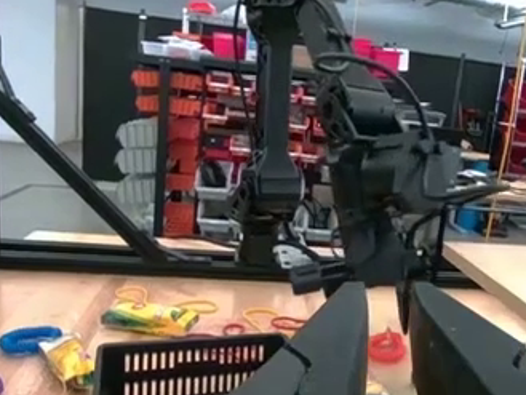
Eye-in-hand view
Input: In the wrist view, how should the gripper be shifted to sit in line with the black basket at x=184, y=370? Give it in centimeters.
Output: 13.7 centimetres left; 21.7 centimetres down
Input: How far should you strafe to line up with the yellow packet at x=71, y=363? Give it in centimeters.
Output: 23.6 centimetres left
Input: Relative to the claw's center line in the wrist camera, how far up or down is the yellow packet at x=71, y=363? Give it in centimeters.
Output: 21.7 centimetres down
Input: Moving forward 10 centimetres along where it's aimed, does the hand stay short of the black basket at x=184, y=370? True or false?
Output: true
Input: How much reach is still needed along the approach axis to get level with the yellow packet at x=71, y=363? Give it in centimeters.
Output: 26.8 centimetres
